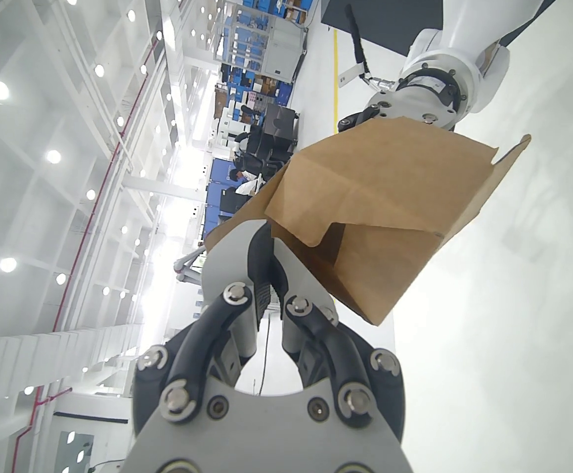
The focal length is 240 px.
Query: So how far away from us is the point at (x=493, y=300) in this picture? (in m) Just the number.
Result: 0.395
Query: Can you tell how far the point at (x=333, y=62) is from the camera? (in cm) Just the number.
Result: 329.8
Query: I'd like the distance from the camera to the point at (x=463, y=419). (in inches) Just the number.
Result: 15.4
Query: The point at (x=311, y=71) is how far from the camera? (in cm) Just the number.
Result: 429.3
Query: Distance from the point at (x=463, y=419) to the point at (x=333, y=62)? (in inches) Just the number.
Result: 157.4
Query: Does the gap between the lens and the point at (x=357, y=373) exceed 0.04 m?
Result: yes
